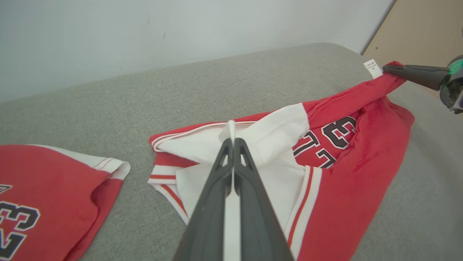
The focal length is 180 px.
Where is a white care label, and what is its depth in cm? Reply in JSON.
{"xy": [373, 71], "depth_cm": 28.1}
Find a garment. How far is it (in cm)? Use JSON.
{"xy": [62, 183], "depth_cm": 13.9}
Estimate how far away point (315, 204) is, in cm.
16.9
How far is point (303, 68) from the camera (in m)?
0.390
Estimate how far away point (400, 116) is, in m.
0.279
